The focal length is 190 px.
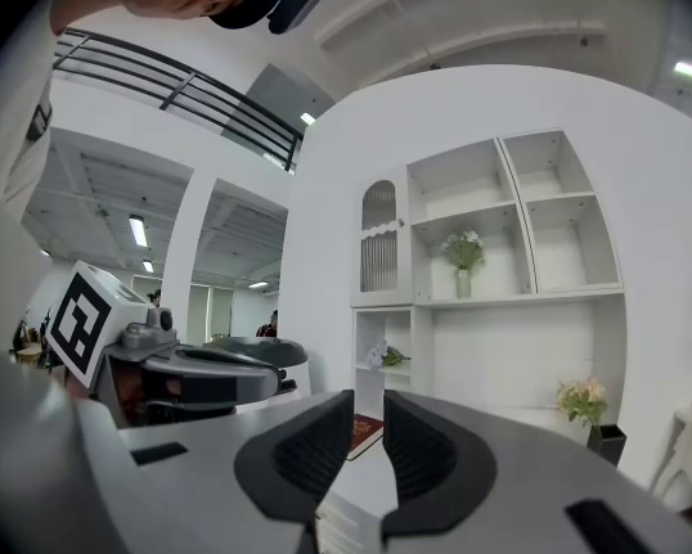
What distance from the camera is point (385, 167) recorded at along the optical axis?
123.2 centimetres

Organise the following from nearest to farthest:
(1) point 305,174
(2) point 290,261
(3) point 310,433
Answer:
(3) point 310,433 < (2) point 290,261 < (1) point 305,174

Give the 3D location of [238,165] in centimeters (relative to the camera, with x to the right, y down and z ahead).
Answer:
(-105.4, -109.4, 168.9)

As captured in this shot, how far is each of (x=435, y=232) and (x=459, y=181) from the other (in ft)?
1.212

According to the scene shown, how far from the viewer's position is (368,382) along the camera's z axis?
2.714 ft

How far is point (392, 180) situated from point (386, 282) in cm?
47.5

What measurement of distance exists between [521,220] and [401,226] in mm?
436

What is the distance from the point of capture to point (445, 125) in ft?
3.206

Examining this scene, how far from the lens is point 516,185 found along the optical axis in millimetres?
494

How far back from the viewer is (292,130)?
2443 millimetres

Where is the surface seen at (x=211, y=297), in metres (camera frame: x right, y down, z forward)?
(-4.617, 0.614, 6.061)

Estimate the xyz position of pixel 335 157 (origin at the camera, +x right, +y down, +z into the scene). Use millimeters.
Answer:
(-120, -1113, 1691)

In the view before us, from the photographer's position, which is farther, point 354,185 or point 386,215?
point 354,185

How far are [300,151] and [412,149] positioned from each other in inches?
68.56

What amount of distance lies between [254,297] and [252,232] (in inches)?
166.41

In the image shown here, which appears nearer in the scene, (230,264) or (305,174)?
(305,174)

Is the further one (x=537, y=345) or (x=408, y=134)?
(x=408, y=134)

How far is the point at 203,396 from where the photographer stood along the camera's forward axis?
4.23 inches

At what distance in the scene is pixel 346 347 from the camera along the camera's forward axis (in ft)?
3.784

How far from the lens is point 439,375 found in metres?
0.763

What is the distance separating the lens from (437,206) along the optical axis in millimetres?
926

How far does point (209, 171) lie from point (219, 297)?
6038mm

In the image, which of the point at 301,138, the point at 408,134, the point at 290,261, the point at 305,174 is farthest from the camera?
the point at 301,138
